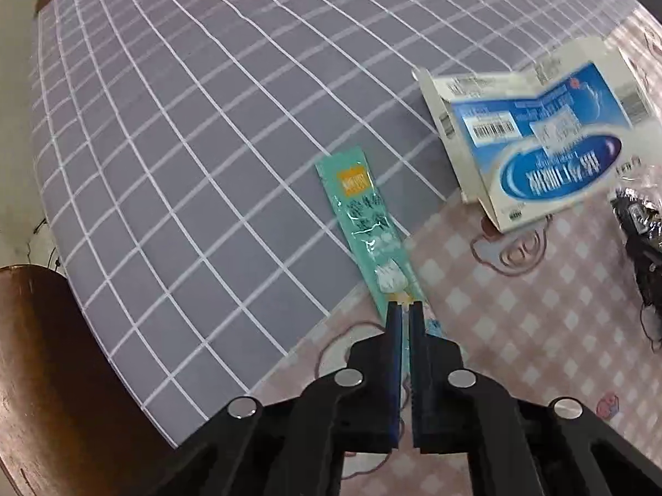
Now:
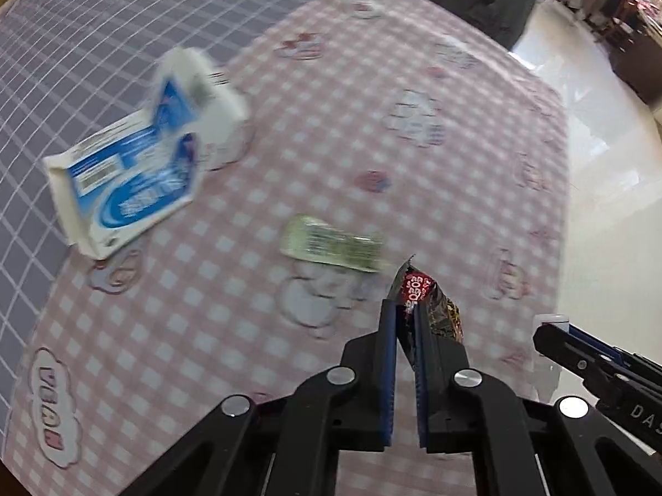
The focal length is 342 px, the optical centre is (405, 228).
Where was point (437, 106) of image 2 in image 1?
out of view
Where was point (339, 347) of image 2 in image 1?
[661, 361]
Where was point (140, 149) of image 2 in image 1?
[532, 119]
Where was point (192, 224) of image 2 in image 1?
[589, 222]
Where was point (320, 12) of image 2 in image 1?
[632, 41]
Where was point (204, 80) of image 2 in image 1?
[640, 95]
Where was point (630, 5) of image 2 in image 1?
out of view
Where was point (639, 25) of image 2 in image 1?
out of view
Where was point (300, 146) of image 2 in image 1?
[652, 177]
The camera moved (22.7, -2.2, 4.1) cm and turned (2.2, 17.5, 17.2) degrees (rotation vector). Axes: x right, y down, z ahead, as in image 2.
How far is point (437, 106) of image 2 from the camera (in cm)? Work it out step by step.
Same point in image 1: out of view, so can't triangulate
Depth by eye ≈ 38.3 cm
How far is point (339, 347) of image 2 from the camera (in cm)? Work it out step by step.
Same point in image 1: (661, 361)
Lens distortion: too large to triangulate
Depth by eye ≈ 24.0 cm
